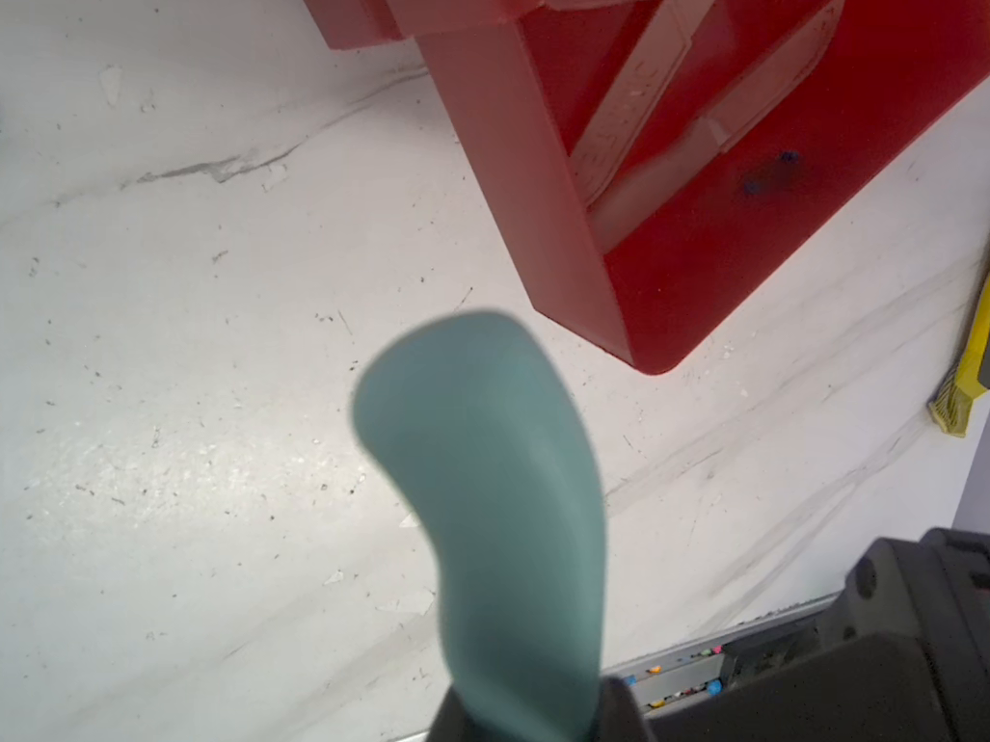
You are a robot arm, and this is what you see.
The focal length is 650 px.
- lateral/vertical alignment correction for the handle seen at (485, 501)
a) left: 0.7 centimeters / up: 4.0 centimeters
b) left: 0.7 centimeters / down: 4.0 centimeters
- a
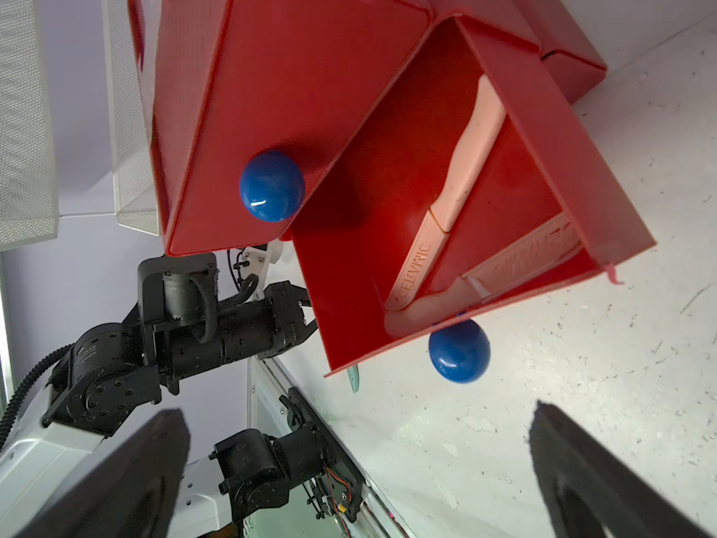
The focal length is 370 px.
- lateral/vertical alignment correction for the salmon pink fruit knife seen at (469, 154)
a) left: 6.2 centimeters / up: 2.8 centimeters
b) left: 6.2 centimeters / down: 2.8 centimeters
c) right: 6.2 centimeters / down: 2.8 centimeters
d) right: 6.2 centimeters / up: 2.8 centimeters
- d
